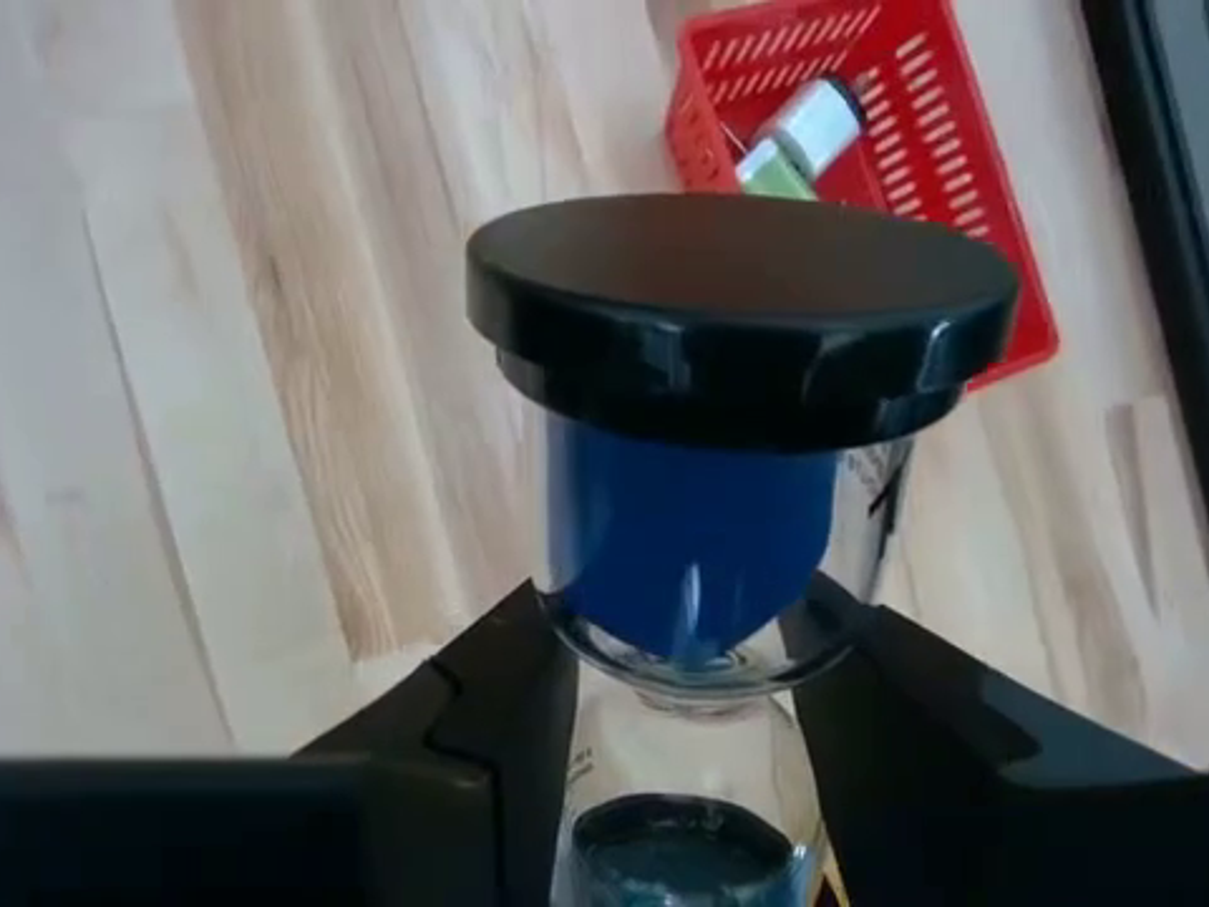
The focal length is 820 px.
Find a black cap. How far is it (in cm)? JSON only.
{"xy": [701, 318], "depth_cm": 5.1}
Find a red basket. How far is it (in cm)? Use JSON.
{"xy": [920, 172], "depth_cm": 33.2}
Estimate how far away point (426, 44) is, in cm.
30.3
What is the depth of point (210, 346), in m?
0.277
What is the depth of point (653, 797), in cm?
7.6
